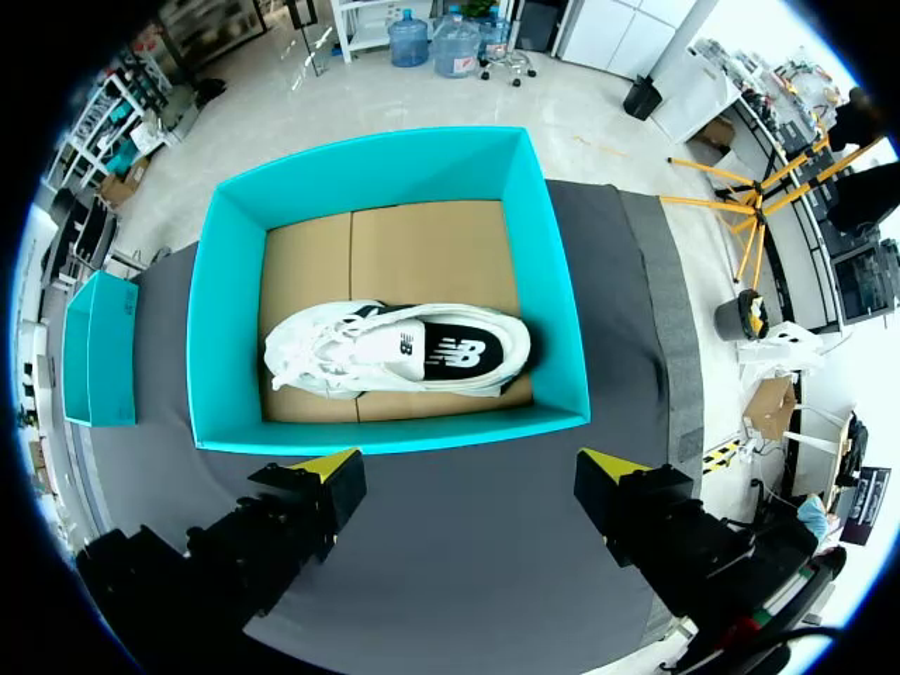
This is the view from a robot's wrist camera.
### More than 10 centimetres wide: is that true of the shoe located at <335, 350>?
No.

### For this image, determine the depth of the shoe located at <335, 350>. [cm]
Approximately 25.5 centimetres.

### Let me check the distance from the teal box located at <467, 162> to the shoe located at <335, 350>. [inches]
Approximately 9.9 inches.

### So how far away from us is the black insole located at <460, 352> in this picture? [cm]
Approximately 30.2 centimetres.

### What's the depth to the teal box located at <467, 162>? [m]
Approximately 0.294 metres.

